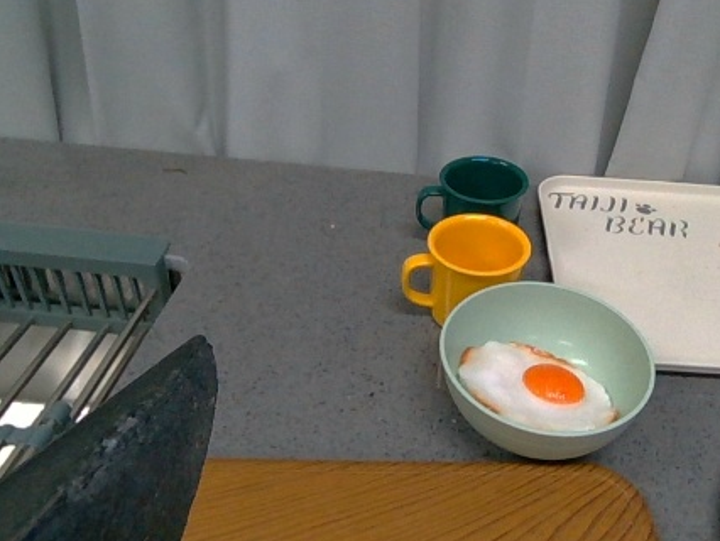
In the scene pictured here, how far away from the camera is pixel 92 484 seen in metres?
0.073

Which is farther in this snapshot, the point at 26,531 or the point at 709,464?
the point at 709,464

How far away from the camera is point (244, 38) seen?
0.663 meters

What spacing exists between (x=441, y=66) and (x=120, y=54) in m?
0.321

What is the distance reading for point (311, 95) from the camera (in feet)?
2.238

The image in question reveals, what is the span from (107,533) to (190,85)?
688mm

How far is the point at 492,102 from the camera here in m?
0.660

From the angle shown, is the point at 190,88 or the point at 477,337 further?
the point at 190,88

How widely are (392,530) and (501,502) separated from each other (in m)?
0.063

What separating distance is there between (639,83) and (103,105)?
547mm

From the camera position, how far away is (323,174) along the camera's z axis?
722mm

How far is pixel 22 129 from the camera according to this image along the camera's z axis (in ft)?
2.561

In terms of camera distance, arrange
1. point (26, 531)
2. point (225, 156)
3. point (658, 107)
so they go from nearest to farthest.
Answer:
point (26, 531), point (658, 107), point (225, 156)

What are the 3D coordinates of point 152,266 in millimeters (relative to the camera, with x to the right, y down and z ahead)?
(-174, -4, 593)

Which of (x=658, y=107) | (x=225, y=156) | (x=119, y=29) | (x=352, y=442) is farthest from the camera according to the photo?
(x=225, y=156)

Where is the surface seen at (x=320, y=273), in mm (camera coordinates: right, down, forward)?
(-33, 2, 581)

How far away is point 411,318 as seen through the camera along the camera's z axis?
0.529m

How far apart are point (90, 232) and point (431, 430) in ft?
1.206

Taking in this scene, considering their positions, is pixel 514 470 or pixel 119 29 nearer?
pixel 514 470

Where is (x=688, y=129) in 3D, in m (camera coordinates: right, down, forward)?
(0.323, -0.138, 0.628)

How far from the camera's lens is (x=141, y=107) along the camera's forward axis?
0.729m

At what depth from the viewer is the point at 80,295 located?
2.102ft

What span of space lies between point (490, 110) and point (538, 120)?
0.049 metres
